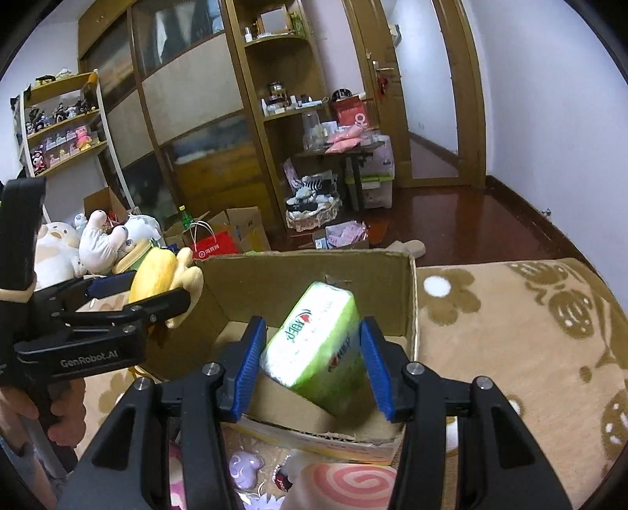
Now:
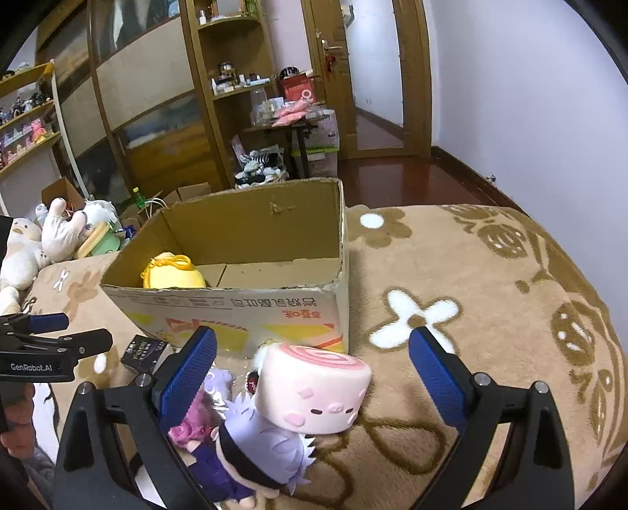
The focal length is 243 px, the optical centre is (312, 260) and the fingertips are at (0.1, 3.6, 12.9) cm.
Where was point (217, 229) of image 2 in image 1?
[258, 291]
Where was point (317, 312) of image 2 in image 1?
[366, 453]
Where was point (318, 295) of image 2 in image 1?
[371, 448]
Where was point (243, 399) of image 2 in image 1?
[268, 500]
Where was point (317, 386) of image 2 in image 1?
out of view
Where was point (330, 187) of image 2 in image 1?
[398, 262]
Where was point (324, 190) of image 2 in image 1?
[390, 265]
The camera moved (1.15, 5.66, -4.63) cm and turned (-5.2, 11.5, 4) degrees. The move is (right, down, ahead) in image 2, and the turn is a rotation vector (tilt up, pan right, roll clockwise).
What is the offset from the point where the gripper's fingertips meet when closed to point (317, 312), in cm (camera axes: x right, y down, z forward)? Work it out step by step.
Same point in image 1: (366, 453)
Lens distortion: too large to triangulate
Depth by eye ≈ 15.3 cm
Right of the camera = (x − centre x) × depth ÷ focal length = (317 − 312) × 15.3 ÷ 243 = 0.3 cm
Down from the camera = (y − centre y) × depth ÷ focal length = (312 − 260) × 15.3 ÷ 243 = 3.3 cm
From the fingertips = (right, down, depth) − fingertips = (0.3, 3.3, 15.3) − (0.1, 3.6, 12.9) = (0.2, -0.3, 2.4) cm
Would the fingertips close on that exact spot? no
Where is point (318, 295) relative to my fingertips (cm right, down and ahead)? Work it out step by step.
Same point in image 1: (371, 448)
Lens distortion: too large to triangulate
Depth by eye ≈ 14.0 cm
Right of the camera = (x − centre x) × depth ÷ focal length = (318 − 312) × 14.0 ÷ 243 = 0.3 cm
Down from the camera = (y − centre y) × depth ÷ focal length = (295 − 260) × 14.0 ÷ 243 = 2.0 cm
From the fingertips = (right, down, depth) − fingertips = (0.3, 2.0, 14.0) − (0.1, 3.6, 12.9) = (0.2, -1.6, 1.1) cm
Would the fingertips close on that exact spot? maybe
